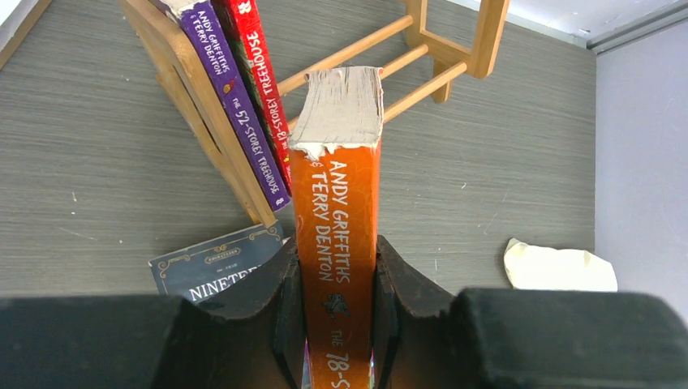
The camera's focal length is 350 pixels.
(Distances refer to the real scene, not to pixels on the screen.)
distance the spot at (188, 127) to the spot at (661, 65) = 81.1 cm
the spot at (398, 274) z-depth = 9.4 cm
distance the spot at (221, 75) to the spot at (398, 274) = 19.4 cm
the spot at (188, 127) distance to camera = 42.6 cm
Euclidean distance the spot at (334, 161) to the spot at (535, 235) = 64.9 cm
